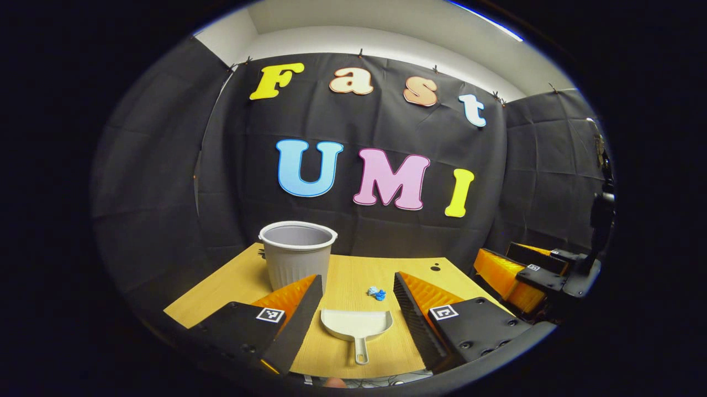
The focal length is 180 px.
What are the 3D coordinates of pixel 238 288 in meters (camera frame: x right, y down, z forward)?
(-0.399, 0.345, 0.446)

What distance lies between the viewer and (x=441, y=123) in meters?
0.867

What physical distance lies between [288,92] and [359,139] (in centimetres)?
57.9

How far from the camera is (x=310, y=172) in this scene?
87.2cm

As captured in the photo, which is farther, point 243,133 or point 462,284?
point 243,133

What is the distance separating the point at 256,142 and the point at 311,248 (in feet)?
2.640

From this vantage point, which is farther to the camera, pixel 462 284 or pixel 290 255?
pixel 462 284

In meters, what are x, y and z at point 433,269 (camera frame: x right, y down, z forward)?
(0.400, 0.388, 0.756)

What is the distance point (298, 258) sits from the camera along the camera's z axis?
426 mm

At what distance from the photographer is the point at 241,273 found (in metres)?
0.542

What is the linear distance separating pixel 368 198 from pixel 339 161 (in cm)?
26.2

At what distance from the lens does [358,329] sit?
1.198ft

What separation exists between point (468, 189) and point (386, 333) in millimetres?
946

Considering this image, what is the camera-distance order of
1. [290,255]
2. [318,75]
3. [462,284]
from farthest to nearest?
[318,75], [462,284], [290,255]

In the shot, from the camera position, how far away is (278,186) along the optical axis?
2.864 ft

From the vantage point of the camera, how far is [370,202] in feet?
2.902

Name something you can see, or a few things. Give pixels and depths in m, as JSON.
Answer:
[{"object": "garbage bin", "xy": [297, 253], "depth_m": 0.422}, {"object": "dustpan", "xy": [357, 324], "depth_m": 0.386}, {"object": "worktop", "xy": [221, 289], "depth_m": 0.404}]

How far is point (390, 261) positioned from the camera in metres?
0.860
